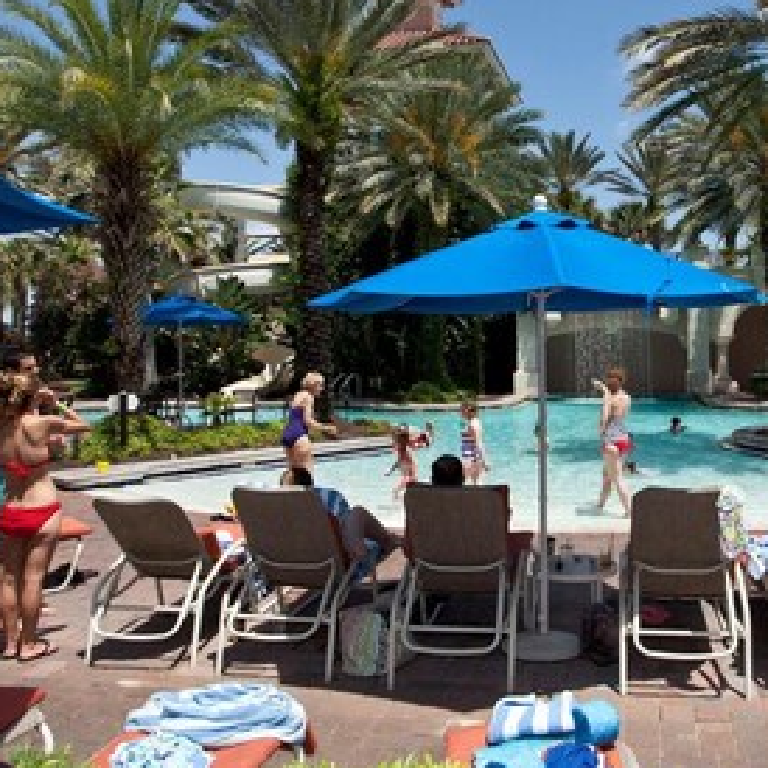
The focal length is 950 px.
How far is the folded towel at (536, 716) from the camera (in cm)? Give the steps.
Edges: (488, 720), (574, 713)
Real size ≈ 29.3 cm
Size in the image = √((574 − 488)² + (720 − 713)²) = 86 px
Depth = focal length × real size ÷ size in the image = 950 × 29.3 ÷ 86 = 323.7 cm
